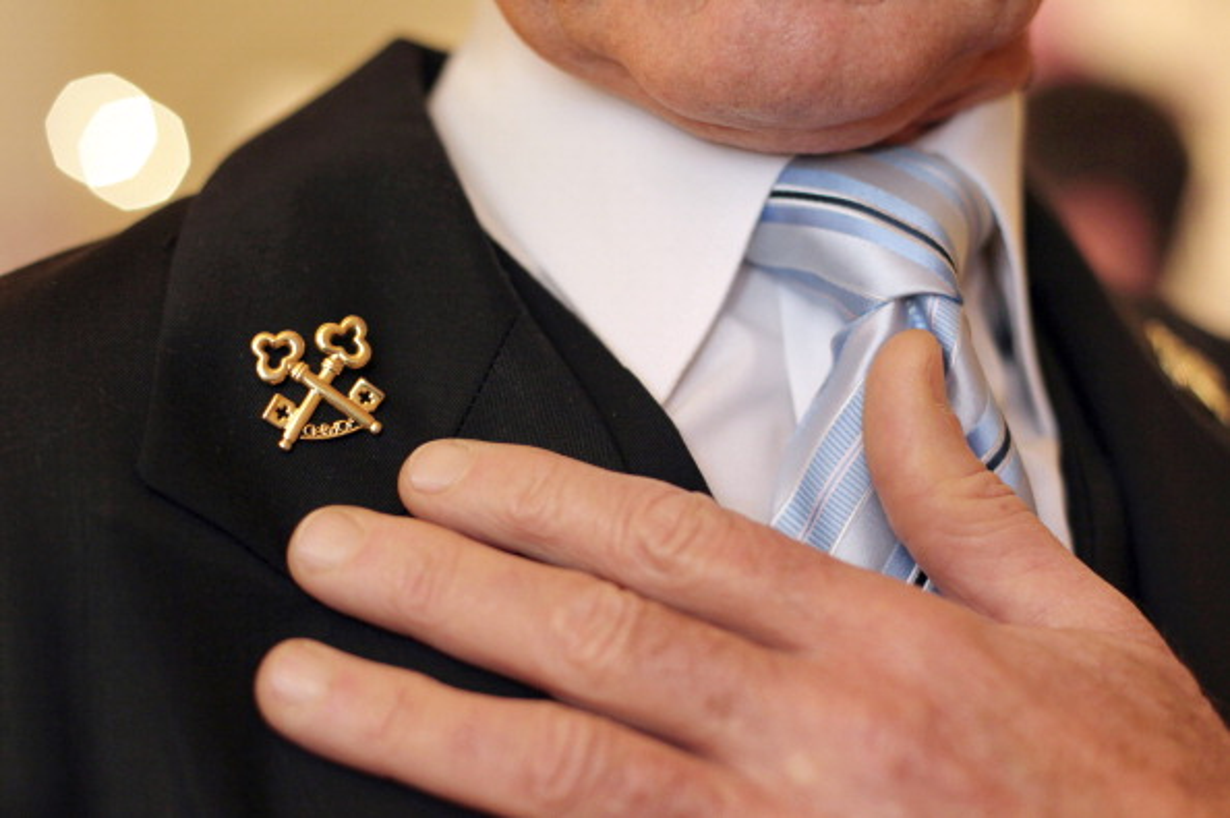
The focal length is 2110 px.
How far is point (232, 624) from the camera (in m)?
0.400
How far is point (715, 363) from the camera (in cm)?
47.0
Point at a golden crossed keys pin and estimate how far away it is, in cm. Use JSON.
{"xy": [319, 384], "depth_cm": 41.9}
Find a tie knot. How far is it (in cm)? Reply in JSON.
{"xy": [874, 220], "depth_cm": 46.3}
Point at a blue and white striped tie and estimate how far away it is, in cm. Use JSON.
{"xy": [881, 293], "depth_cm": 45.5}
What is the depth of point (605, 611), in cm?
37.5
